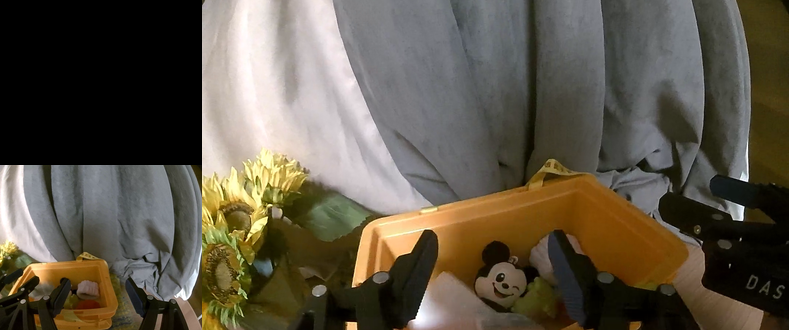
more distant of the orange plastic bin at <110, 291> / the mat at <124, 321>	the mat
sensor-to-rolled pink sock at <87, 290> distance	11 inches
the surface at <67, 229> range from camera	11 inches
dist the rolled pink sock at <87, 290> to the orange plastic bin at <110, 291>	5 inches
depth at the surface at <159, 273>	13 inches
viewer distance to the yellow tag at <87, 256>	11 inches
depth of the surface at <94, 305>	8 inches
